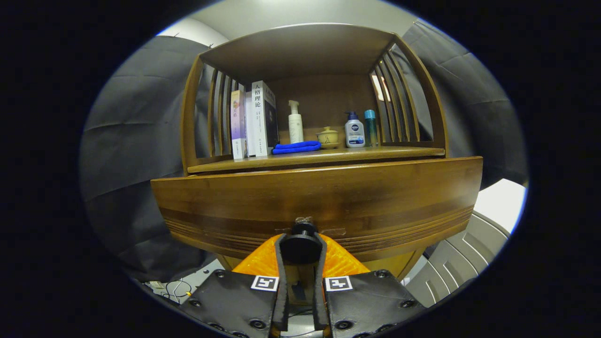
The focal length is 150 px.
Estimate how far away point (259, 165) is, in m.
0.246
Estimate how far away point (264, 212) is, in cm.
16.1
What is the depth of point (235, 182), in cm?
15.8
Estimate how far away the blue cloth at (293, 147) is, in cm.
42.8
